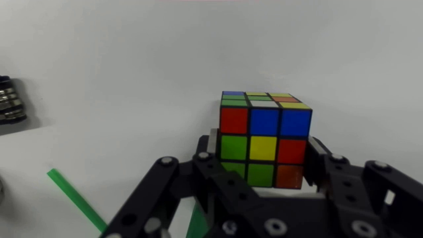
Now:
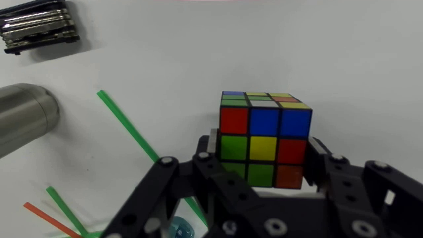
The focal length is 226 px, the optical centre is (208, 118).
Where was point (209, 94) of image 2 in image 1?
hidden
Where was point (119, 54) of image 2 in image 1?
[71, 132]
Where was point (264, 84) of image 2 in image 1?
hidden
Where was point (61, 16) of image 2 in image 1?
[5, 97]
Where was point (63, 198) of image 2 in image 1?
out of view
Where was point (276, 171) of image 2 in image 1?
moved
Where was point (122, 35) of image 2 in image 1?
[74, 113]
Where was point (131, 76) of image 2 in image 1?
[85, 154]
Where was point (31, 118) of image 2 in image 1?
out of view
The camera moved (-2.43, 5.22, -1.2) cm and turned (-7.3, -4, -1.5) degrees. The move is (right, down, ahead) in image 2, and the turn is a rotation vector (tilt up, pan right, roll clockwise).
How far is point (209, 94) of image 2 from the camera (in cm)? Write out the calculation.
Match in image 1: hidden, so can't triangulate
Depth: about 25.4 cm
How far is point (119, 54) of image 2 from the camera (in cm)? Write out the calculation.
Match in image 1: (71, 132)
Lens distortion: small
Corrected for the turn = (71, 132) rotated by (7.3, 4, 1.5) degrees = (92, 100)
Shift in y = 100 - 54 = 46 px
Pixels from centre = 100 - 118 = -18 px
Depth = (focal length * move down - pixels from centre * move ahead) / shift = (226 * 5.22 - (-18) * (-1.2)) / 46 = (1179.72 - 21.6) / 46 = 1158.12 / 46 = 25.2 cm
